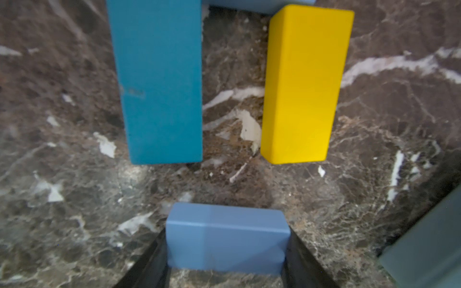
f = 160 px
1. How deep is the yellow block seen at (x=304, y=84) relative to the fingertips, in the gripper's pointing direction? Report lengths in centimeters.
1.1
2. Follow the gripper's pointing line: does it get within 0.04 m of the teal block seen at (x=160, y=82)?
No.
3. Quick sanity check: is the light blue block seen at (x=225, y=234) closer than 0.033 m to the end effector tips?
Yes.
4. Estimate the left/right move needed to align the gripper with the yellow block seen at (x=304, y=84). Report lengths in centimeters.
3.4 to the right
